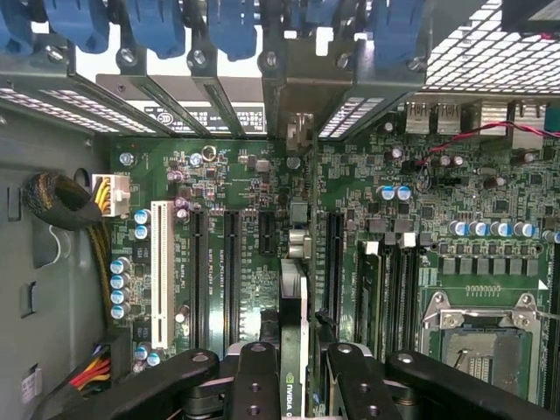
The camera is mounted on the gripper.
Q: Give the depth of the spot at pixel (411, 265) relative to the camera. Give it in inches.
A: 8.3 inches
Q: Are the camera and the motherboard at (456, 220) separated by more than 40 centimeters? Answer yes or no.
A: No
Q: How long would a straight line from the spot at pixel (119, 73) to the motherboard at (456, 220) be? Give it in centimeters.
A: 19.6 centimeters
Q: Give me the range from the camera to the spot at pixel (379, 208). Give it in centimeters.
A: 21.0 centimeters
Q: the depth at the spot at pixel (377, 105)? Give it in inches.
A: 4.9 inches
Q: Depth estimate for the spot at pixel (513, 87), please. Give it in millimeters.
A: 164 millimeters
